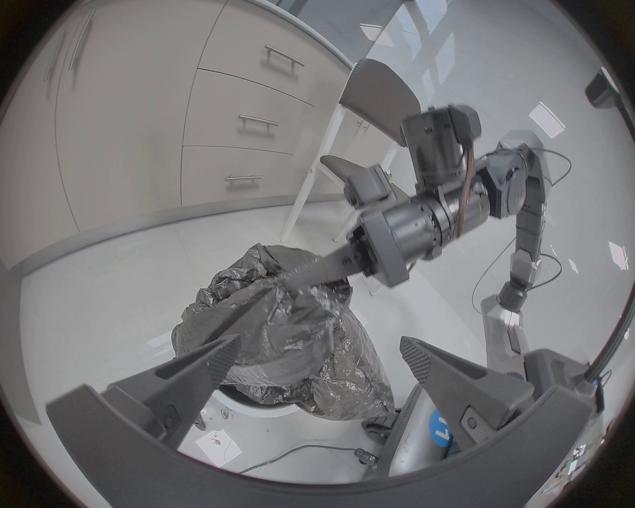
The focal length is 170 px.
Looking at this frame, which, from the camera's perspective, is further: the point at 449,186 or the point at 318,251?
the point at 318,251

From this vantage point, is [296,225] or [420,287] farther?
[420,287]

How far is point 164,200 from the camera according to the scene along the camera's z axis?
0.436 metres

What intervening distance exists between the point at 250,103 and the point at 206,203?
42.2 cm

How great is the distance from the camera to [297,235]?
868 mm

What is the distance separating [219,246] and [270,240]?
0.748ft

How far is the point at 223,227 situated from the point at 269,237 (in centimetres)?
21.0

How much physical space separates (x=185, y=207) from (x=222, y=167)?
0.737ft

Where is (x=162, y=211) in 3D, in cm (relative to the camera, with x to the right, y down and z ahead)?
(-56.8, -16.0, 48.4)

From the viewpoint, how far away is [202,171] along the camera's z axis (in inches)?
18.61

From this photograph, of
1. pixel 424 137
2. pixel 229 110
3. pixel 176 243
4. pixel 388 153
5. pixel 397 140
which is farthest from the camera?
pixel 388 153

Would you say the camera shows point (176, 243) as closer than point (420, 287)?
Yes

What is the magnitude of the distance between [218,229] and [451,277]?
151.2 cm

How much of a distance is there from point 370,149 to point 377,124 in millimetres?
636

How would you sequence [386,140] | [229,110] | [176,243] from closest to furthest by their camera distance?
[229,110], [176,243], [386,140]

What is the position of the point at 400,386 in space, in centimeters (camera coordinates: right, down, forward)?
(32.4, 52.0, 52.6)

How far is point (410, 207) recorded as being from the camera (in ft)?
0.412

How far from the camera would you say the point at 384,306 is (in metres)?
0.802

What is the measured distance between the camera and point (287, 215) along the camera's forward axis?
951 mm

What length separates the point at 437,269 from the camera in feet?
3.732

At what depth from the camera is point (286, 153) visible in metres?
0.665

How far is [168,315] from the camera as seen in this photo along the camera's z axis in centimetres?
36.8

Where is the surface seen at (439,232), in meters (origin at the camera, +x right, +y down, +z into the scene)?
(0.099, -0.018, 0.120)
